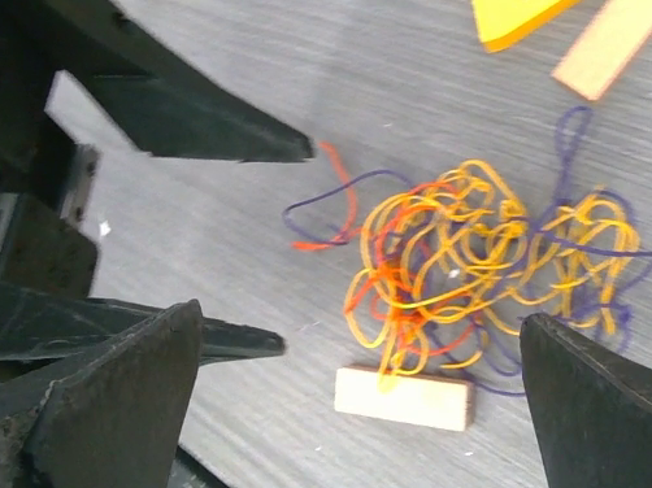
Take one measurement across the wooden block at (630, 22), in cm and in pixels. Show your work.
True span ≈ 2.7 cm
Edges: (606, 3), (649, 37)
Apparent span = √((649 - 606)² + (37 - 3)²) = 55 px
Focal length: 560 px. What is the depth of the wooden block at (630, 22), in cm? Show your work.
Depth = focal length · true span / apparent span = 560 · 2.7 / 55 = 27.5 cm
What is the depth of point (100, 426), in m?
0.10
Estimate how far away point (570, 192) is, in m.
0.29
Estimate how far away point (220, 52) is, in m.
0.39
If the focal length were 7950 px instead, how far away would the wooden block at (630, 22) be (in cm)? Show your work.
Depth = focal length · true span / apparent span = 7950 · 2.7 / 55 = 390.3 cm
